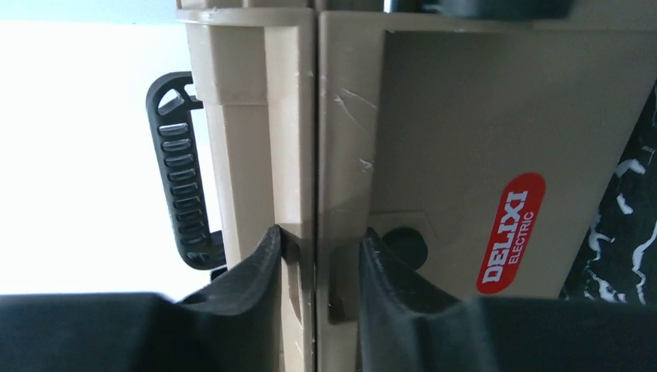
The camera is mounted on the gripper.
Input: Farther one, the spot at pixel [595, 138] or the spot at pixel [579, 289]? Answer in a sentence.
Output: That would be the spot at pixel [579, 289].
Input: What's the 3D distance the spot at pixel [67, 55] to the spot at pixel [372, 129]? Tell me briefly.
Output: About 731 mm apart.
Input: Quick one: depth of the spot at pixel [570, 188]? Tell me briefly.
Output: About 177 mm from the camera.
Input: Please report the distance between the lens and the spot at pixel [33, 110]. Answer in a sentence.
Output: It's about 609 mm away.
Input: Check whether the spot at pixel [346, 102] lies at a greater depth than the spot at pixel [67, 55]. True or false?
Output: false
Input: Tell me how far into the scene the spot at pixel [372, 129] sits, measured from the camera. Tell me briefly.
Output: Estimated at 109 mm.
